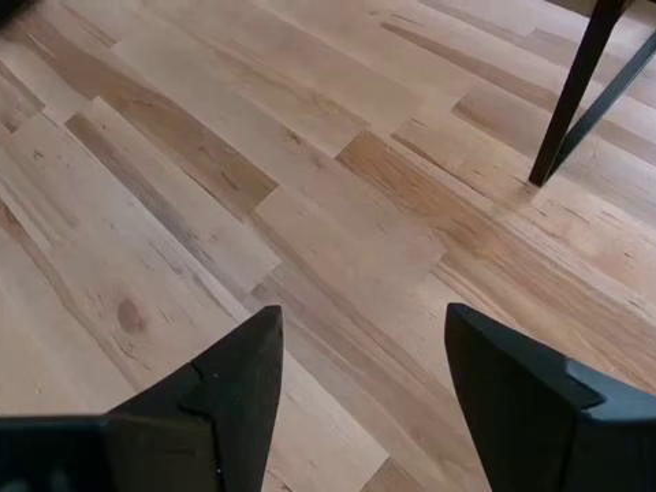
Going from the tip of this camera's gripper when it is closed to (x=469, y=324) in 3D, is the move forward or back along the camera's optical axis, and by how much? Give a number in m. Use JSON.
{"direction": "back", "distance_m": 0.018}

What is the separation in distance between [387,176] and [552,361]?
28.6cm

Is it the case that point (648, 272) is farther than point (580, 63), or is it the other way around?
point (648, 272)

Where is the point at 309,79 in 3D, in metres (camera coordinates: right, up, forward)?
(-0.017, 0.153, 0.408)

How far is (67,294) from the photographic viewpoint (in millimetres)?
358

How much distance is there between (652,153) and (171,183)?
1.240 feet

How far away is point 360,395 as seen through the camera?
286 millimetres

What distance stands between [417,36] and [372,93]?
2.97 inches

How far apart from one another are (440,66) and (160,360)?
1.091ft

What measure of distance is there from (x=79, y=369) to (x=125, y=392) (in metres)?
0.045

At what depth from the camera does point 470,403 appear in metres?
0.091

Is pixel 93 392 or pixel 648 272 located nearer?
pixel 648 272

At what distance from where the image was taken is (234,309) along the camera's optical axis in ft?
1.070

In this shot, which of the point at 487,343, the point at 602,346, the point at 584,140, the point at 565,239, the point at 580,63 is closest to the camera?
the point at 487,343

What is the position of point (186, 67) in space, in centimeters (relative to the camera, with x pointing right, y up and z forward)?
(-14.3, 18.0, 44.5)

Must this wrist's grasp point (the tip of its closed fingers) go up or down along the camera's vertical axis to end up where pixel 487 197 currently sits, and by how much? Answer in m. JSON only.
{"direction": "up", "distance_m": 0.055}

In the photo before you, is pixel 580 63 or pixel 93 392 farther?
pixel 93 392

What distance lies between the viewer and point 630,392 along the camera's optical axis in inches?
2.53

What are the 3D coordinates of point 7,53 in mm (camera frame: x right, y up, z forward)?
(-376, 225, 514)

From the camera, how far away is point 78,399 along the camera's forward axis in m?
0.318

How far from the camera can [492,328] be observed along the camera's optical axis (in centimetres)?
8.9

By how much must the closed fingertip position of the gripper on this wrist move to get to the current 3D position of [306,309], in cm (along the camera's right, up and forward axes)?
(-2.5, -2.6, 20.8)

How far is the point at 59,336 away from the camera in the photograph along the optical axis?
1.126 ft

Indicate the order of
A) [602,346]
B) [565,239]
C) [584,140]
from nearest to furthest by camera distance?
[602,346]
[565,239]
[584,140]

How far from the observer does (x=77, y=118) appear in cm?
44.4

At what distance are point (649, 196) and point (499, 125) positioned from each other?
116mm

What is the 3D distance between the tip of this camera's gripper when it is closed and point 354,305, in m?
0.204
